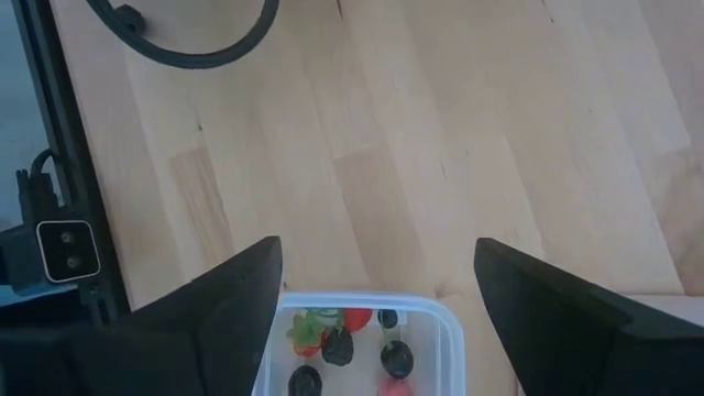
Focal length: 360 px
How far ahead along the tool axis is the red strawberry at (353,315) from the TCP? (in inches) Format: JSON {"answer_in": 5}
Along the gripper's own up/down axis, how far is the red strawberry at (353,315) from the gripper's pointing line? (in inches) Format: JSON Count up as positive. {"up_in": -5}
